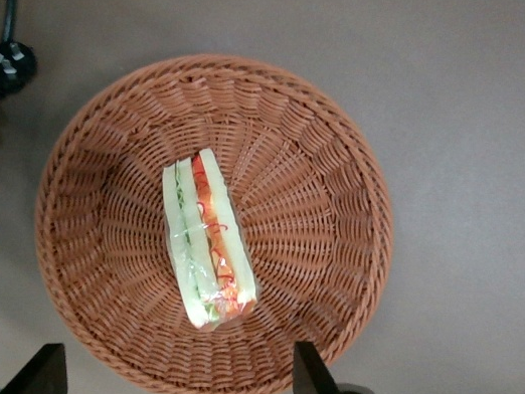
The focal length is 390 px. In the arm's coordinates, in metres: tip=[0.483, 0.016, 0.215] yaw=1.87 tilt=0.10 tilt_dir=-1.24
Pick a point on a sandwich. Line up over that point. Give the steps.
Sandwich: pixel (208, 238)
Spot straight below the gripper: (231, 258)
Gap right in the picture ~ -0.018 m
Gap up in the picture ~ 0.014 m
Picture right, in the arm's axes = (cos(yaw), sin(yaw)) = (cos(1.87), sin(1.87)) = (-0.295, 0.956)
Picture up, in the arm's axes = (-sin(yaw), cos(yaw)) = (-0.956, -0.295)
Move = gap right * picture right + gap up * picture up = -0.018 * (-0.295, 0.956) + 0.014 * (-0.956, -0.295) = (-0.008, -0.021) m
Goal = tip + move = (0.483, 0.016) + (-0.008, -0.021) = (0.475, -0.005) m
Length of the move = sqrt((-0.008)**2 + (-0.021)**2) = 0.022 m
Lined up to begin with (within 0.02 m)? 0.022 >= 0.02, so no
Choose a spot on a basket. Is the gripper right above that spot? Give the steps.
Basket: pixel (318, 165)
Spot straight below the gripper: (231, 258)
Gap right in the picture ~ 0.071 m
Gap up in the picture ~ 0.067 m
Picture right, in the arm's axes = (cos(yaw), sin(yaw)) = (cos(1.87), sin(1.87)) = (-0.295, 0.956)
Picture up, in the arm's axes = (-sin(yaw), cos(yaw)) = (-0.956, -0.295)
Move = gap right * picture right + gap up * picture up = 0.071 * (-0.295, 0.956) + 0.067 * (-0.956, -0.295) = (-0.085, 0.048) m
Goal = tip + move = (0.483, 0.016) + (-0.085, 0.048) = (0.398, 0.064) m
Length of the move = sqrt((-0.085)**2 + 0.048**2) = 0.098 m
Lined up (within 0.02 m)? 0.098 >= 0.02, so no
